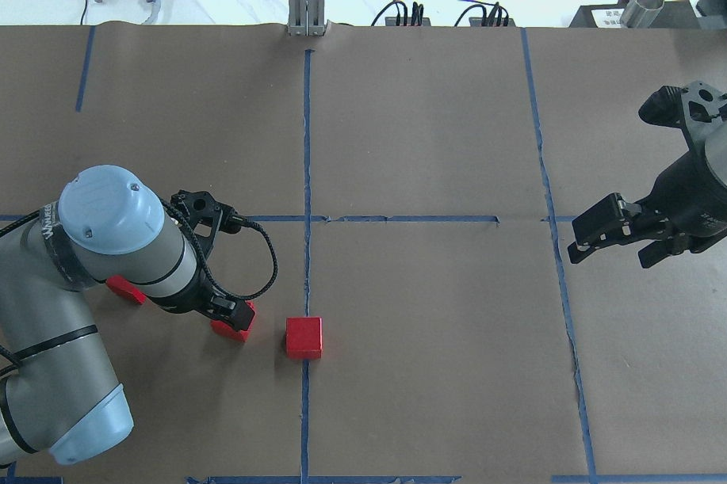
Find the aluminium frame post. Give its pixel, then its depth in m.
(305, 17), 0.990 m
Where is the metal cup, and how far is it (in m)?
(637, 13), 1.078 m
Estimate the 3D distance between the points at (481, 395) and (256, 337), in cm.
33.8
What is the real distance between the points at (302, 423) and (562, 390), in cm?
37.8
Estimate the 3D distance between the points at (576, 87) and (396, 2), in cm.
41.2
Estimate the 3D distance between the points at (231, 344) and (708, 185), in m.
0.607
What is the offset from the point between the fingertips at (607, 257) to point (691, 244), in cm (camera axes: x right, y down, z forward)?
7.0, -1.2, -3.7
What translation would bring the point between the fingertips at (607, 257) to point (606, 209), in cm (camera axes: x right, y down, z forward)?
-4.9, -4.2, -9.2
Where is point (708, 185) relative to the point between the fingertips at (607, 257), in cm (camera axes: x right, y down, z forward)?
0.2, -5.3, -15.9
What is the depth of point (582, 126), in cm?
97.1
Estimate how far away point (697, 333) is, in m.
0.829
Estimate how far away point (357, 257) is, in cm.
87.4
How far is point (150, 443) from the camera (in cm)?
77.0
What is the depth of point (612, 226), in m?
0.536
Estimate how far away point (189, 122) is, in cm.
96.4
